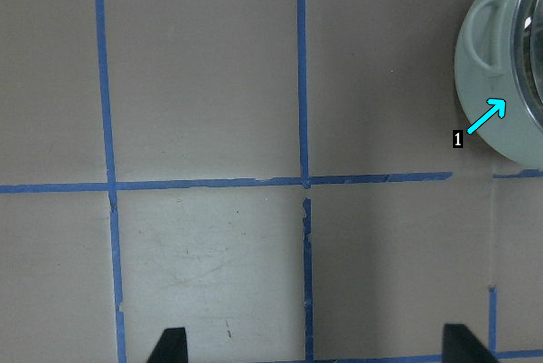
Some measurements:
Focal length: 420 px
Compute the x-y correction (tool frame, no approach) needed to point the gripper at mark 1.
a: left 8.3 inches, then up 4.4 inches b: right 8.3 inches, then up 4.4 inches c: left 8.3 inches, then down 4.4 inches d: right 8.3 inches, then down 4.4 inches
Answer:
b
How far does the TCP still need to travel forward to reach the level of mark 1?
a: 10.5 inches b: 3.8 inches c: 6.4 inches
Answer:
a
